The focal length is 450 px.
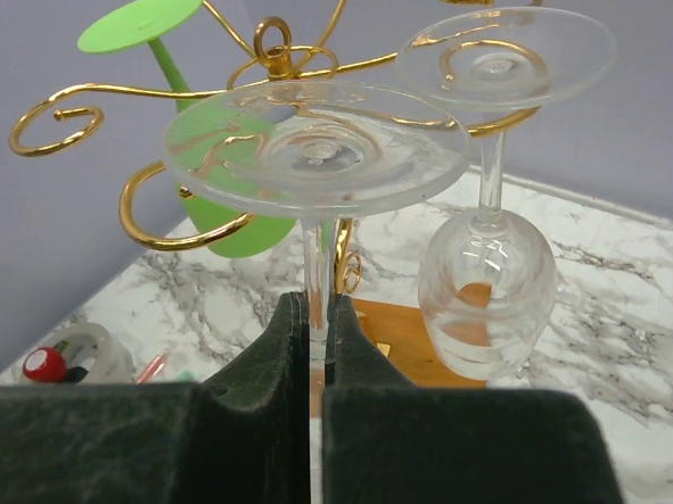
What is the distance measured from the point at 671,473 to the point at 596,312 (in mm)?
150

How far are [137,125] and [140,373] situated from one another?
34.6 cm

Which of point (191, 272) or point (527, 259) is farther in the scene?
point (191, 272)

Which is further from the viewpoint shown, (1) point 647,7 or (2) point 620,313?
(2) point 620,313

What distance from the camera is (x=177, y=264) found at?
24.72 inches

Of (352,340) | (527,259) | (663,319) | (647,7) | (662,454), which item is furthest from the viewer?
(663,319)

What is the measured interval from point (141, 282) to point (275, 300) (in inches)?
8.27

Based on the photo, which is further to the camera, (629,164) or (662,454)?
(629,164)

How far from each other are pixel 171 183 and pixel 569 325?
584mm

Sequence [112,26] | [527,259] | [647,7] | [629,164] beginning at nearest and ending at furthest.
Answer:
[527,259] < [112,26] < [647,7] < [629,164]

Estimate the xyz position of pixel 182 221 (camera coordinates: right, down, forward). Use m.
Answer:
(-0.237, -0.047, 0.689)

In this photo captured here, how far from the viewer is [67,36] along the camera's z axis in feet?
1.744

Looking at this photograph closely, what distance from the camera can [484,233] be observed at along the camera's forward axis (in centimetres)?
20.5

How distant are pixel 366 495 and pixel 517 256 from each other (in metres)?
0.195

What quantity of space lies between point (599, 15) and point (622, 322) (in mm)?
290

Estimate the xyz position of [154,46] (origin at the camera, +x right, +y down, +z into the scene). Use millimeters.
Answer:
(-104, -118, 254)

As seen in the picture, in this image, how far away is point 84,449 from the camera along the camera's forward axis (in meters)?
0.031

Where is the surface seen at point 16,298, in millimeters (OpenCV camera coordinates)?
(-424, 62, 588)

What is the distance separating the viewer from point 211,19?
665 millimetres

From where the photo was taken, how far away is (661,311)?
1.400ft

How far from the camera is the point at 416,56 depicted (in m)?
0.166

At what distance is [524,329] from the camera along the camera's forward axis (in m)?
0.226

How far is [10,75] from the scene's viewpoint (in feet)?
1.647
